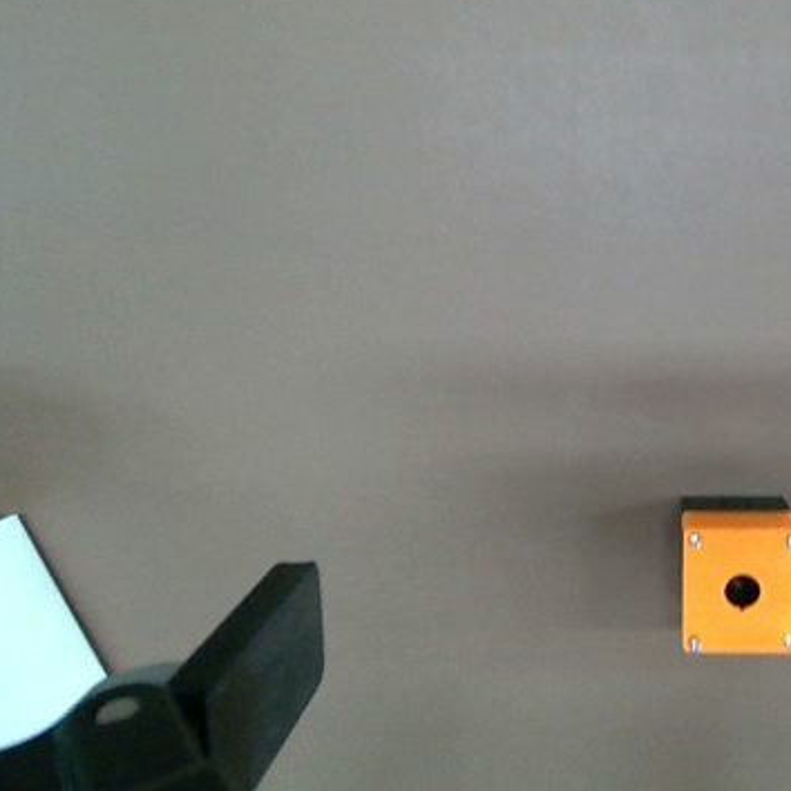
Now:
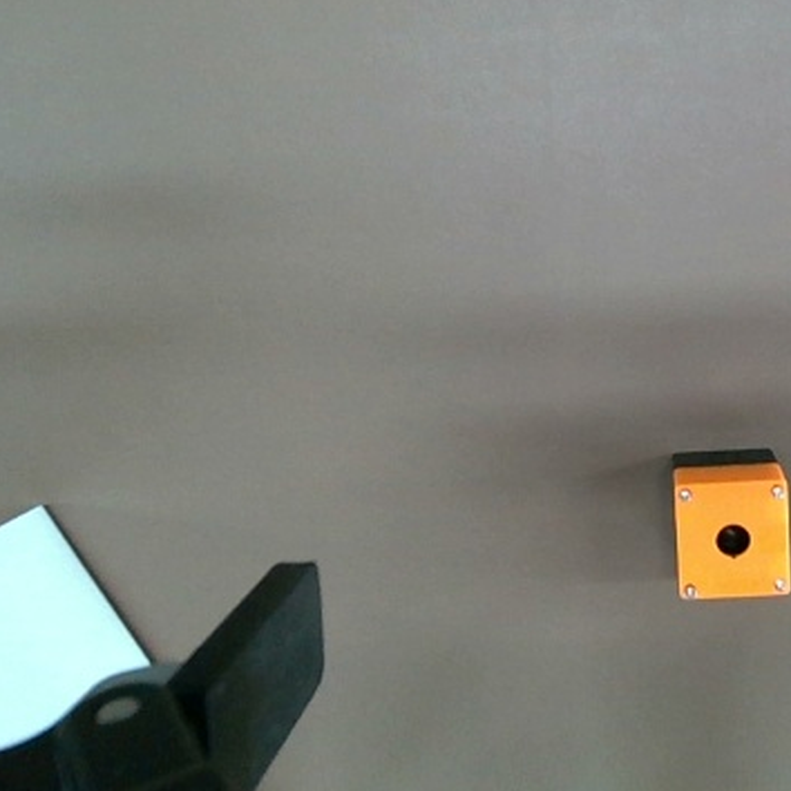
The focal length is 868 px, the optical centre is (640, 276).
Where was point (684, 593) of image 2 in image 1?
[688, 645]
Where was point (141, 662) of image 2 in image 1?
[106, 690]
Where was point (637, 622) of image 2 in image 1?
[635, 674]
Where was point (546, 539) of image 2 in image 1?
[544, 580]
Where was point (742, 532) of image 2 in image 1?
[752, 584]
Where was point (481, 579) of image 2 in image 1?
[473, 620]
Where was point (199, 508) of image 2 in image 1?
[182, 527]
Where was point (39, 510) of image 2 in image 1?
[12, 519]
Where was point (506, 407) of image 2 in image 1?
[510, 438]
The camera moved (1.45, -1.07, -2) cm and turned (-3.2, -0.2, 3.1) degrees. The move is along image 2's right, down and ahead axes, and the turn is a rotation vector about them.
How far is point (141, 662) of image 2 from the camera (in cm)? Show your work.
Match in image 1: (106, 690)
Lens distortion: small
Without the rotation = (106, 690) rotated by (3.2, 0.2, -3.1) degrees = (145, 658)
Parallax in x = 145 - 141 = 4 px, too small to triangulate
Depth ≈ 62.9 cm
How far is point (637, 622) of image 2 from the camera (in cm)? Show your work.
Match in image 1: (635, 674)
Lens distortion: small
Without the rotation = (635, 674) rotated by (3.2, 0.2, -3.1) degrees = (658, 616)
Parallax in x = 658 - 637 = 21 px
Pixels from centre = 658 - 640 = 18 px
Depth = (focal length · move right - pixels from centre · move ahead) / parallax = (868 · 1.45 - 18 · (-2)) / 21 = (1258.6 - (-36)) / 21 = 1294.6 / 21 = 61.6 cm
